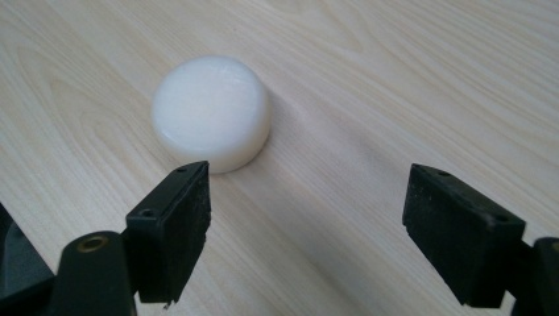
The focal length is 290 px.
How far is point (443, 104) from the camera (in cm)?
18.8
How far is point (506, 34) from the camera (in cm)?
20.5
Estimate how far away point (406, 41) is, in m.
0.205
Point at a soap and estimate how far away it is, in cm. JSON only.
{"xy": [212, 111], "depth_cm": 15.2}
